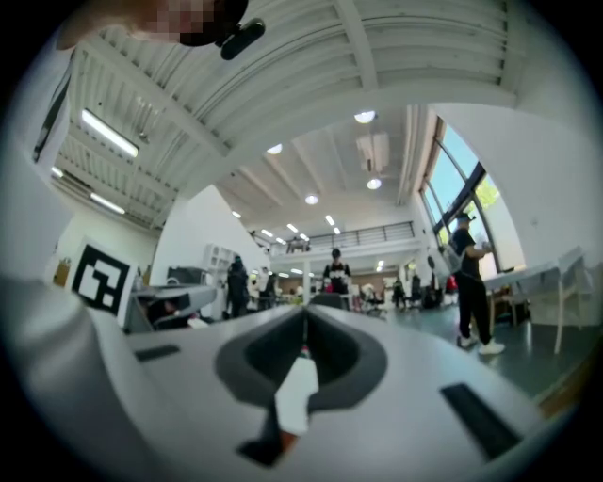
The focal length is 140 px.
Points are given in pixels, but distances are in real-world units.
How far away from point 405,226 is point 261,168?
23.216 feet

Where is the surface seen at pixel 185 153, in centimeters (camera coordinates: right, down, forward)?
(-180.5, -123.5, 154.6)

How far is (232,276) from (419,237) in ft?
21.269

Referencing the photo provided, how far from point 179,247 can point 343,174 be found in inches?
256.14

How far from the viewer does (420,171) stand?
3.861 metres

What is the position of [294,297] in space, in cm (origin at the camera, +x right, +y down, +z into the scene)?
(-66.5, 338.3, 754.2)

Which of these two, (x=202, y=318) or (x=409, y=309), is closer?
(x=202, y=318)

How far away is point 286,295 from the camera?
310.99 inches

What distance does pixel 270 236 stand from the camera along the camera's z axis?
29.142 ft

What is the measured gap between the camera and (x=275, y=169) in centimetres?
616.8

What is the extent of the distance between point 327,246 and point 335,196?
2.692 metres

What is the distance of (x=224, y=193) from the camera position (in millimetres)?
6870

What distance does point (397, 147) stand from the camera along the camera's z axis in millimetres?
4275

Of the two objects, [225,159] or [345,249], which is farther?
[345,249]

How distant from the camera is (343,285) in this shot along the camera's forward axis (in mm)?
2474

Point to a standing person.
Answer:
(471,283)

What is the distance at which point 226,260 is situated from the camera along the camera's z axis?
3.617 meters

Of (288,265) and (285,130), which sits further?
(288,265)
